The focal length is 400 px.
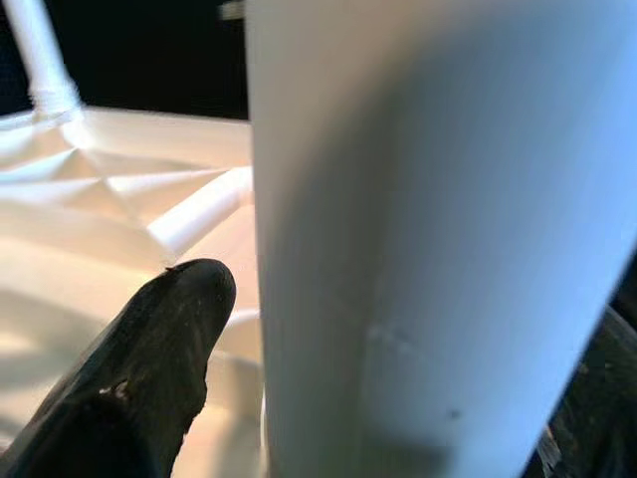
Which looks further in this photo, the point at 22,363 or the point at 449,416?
the point at 22,363

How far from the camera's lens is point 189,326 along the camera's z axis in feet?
0.238

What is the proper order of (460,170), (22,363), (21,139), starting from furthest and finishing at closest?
(21,139)
(22,363)
(460,170)

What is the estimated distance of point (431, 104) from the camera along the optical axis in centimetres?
4.8

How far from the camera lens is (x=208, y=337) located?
8.0 cm

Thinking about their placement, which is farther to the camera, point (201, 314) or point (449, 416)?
point (201, 314)

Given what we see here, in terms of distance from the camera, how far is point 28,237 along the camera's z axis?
0.245 metres

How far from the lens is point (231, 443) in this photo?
12.3 centimetres

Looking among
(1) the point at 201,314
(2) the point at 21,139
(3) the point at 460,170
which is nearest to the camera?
(3) the point at 460,170

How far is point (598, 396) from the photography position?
62 millimetres

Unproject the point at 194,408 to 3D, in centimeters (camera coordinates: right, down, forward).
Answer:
(-2.3, 3.2, 7.5)

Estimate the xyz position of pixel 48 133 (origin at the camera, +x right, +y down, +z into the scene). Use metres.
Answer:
(-0.287, -0.107, 0.425)

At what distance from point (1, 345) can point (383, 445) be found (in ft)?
0.610

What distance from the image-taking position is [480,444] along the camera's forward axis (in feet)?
0.191

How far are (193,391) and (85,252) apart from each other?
0.635 feet

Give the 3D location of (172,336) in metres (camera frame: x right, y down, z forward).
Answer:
(-0.025, 0.017, 0.067)

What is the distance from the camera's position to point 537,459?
2.67 inches

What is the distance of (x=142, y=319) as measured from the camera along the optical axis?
0.067 m

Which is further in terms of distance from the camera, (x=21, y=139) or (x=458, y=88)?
(x=21, y=139)

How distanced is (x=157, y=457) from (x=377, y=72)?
0.065 metres

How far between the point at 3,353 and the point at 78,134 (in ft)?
1.037

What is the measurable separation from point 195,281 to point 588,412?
0.234 feet

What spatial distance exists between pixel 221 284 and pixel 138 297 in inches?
0.79
